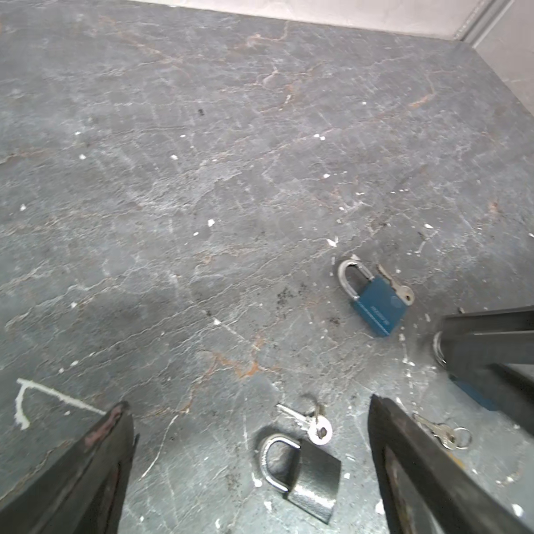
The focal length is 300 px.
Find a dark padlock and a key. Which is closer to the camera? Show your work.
Dark padlock: pixel (315, 473), depth ≈ 18.0 cm
Key: pixel (315, 425), depth ≈ 20.3 cm
Compare the depths: 18.0 < 20.3
Closer: dark padlock
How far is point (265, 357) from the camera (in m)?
0.21
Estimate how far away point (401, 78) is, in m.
0.45
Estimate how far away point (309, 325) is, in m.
0.23
